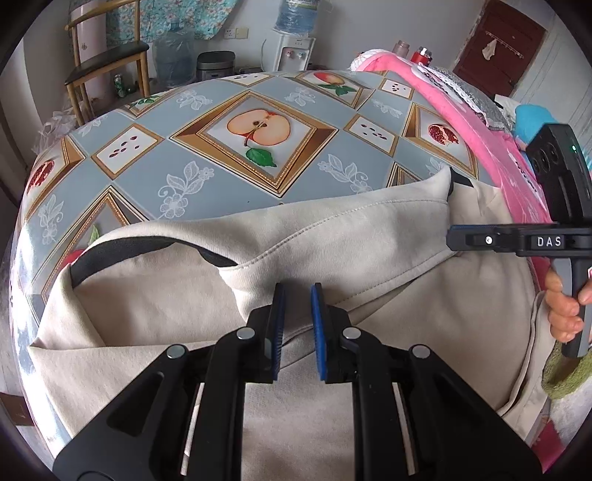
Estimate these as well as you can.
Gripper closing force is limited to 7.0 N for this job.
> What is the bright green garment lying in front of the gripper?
The garment is beige, not bright green.
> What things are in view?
There is a gripper, a beige garment, a patterned table cover, a hand holding a device, pink fabric, a chair, a water dispenser and a door.
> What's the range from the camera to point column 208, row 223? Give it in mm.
106 millimeters.
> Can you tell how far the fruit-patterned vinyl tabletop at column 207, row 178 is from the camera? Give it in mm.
172 millimeters.
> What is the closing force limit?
The closing force limit is 7.0 N.
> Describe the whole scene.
A black two-fingered gripper is over a beige garment with dark trim, spread on a table with a patterned cover. A hand at the right holds a black and grey device, with pink fabric behind it. A chair, a water dispenser and a dark red door are in the background.
